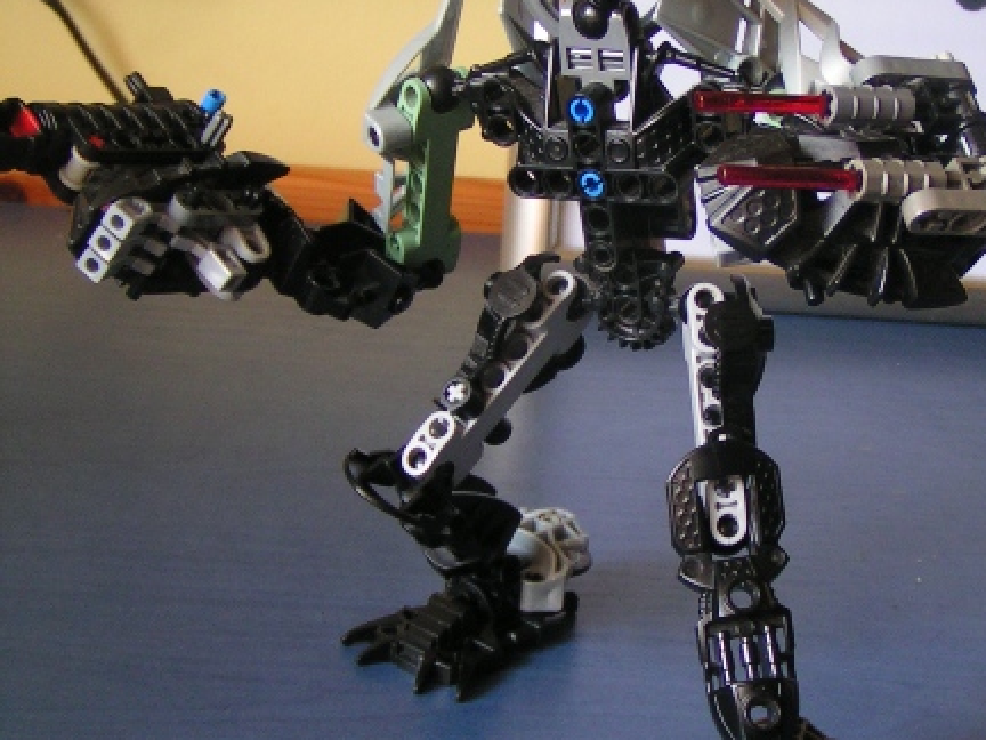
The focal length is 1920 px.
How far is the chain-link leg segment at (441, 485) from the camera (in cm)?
44.0
